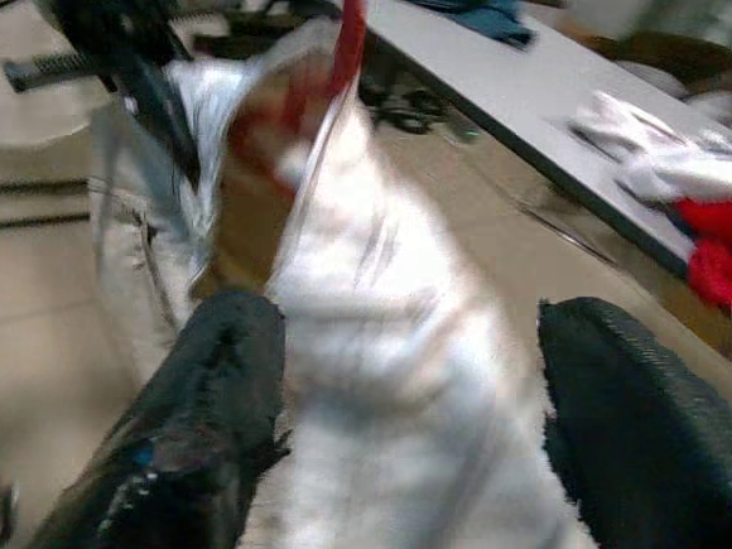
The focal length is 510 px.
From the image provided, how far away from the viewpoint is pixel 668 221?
0.508 m

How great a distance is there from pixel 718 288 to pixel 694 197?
0.398 ft

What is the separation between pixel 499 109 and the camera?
0.621m

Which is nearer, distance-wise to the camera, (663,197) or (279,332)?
(279,332)

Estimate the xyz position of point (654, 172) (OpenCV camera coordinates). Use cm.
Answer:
(30.9, -10.9, 52.9)

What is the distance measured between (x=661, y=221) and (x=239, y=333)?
537mm

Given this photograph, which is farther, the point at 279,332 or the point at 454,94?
the point at 454,94

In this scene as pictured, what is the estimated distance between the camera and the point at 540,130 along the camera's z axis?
60.7 cm

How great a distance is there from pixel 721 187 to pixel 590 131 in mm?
197

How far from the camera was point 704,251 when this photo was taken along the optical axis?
0.469 metres

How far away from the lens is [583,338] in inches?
3.48

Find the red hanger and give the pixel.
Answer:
[347, 38]

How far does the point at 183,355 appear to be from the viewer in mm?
71

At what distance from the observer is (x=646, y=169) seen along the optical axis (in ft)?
1.763

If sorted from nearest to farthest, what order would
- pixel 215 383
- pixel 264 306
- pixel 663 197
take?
pixel 215 383 < pixel 264 306 < pixel 663 197

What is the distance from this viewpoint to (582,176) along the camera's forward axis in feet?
1.773

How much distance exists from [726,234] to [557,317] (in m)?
0.488

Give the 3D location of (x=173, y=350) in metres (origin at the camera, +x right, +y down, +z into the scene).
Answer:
(-0.029, 0.012, 0.075)
